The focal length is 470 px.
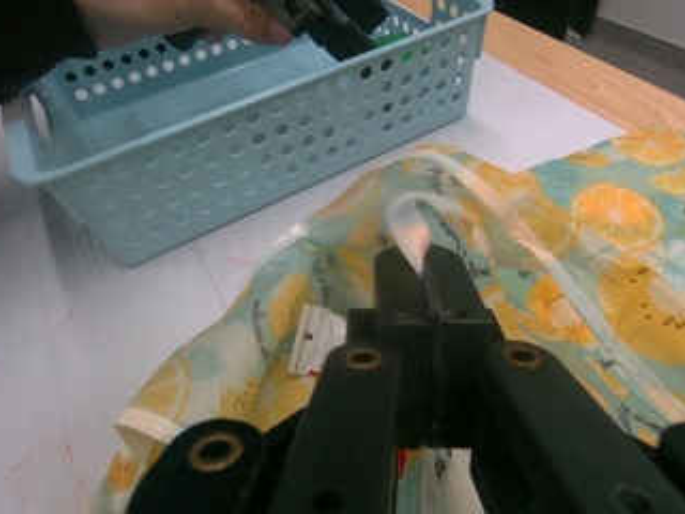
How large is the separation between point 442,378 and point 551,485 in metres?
0.03

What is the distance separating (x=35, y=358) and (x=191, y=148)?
0.14 metres

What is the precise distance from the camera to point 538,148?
32.9 cm

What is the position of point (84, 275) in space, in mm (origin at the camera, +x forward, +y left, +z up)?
(300, 160, -11)

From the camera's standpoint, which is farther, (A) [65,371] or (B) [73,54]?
(B) [73,54]

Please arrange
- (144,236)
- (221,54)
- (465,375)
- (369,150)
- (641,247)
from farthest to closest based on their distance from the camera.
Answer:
(221,54) > (369,150) > (144,236) > (641,247) > (465,375)

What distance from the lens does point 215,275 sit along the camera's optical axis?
0.29 meters

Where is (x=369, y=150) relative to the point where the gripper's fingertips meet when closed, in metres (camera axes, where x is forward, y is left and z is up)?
(0.217, -0.003, 0.081)

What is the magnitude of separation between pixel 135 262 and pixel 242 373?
142mm

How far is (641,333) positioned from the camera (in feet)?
0.63

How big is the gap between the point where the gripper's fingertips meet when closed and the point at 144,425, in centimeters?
12.2

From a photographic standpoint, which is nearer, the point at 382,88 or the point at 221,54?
the point at 382,88

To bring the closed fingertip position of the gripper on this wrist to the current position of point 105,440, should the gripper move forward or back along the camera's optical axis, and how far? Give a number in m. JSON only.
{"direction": "forward", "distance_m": 0.120}

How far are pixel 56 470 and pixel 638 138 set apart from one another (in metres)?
0.39

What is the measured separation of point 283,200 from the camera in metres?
0.32

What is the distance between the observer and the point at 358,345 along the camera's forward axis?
0.08 metres

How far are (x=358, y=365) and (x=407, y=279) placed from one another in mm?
33

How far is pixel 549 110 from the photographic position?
35.7 centimetres

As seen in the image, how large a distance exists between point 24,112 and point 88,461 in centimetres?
19.5

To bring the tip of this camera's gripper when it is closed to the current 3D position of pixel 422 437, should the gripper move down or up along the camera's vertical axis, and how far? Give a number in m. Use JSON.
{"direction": "down", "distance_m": 0.025}

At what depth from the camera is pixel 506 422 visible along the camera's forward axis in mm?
63

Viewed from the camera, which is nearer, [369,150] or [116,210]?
[116,210]

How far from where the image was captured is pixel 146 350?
0.853 ft

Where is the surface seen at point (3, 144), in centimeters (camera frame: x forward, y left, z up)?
(40.1, 28.0, 9.3)

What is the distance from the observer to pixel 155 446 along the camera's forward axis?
0.574 ft

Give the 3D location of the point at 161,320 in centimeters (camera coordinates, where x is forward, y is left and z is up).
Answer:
(27.1, 10.2, -3.6)

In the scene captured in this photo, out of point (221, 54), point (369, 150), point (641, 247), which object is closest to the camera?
point (641, 247)
